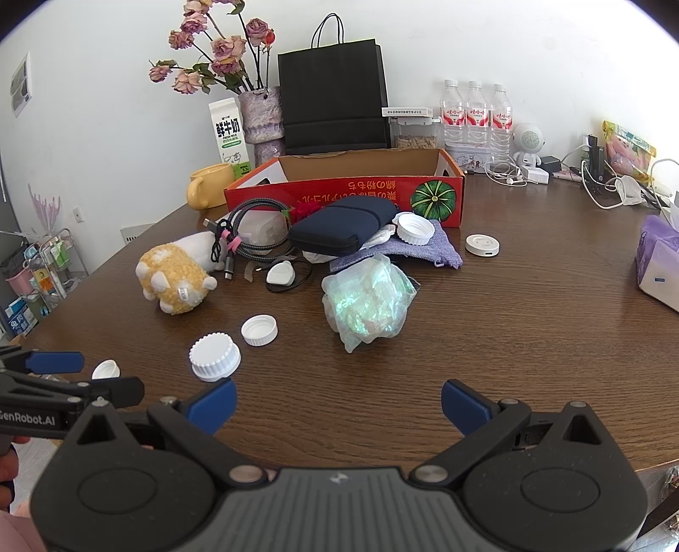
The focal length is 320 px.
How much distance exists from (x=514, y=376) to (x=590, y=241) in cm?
31.4

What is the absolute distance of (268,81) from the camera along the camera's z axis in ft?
2.300

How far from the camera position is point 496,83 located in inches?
22.63

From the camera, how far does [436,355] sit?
0.223 meters

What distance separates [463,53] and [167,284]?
0.821 meters

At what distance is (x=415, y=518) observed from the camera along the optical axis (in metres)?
0.043

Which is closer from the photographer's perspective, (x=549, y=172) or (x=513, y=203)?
(x=513, y=203)

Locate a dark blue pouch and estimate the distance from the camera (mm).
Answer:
[344,225], 286 mm

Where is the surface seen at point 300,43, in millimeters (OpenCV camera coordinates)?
(-107, -707, 623)

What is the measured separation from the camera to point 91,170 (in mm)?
1029

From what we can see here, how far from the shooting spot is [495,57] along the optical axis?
0.532m

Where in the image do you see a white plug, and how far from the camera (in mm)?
(281, 273), 317 mm

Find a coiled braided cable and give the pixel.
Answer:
(251, 232)

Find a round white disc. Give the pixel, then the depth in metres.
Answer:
(482, 245), 0.329 metres

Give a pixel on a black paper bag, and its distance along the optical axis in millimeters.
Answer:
[333,111], 645 millimeters

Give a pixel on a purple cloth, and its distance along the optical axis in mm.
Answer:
(441,253), 314 mm

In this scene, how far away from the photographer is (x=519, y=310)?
0.249 m

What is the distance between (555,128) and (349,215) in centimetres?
73.7

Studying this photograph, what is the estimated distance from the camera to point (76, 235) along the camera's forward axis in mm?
1314

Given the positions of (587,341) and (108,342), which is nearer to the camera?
(587,341)

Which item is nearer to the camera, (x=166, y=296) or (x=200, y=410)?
(x=200, y=410)

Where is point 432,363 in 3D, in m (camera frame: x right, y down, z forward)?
(0.066, 0.041, 0.216)

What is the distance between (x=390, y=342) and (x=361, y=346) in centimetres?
2.2
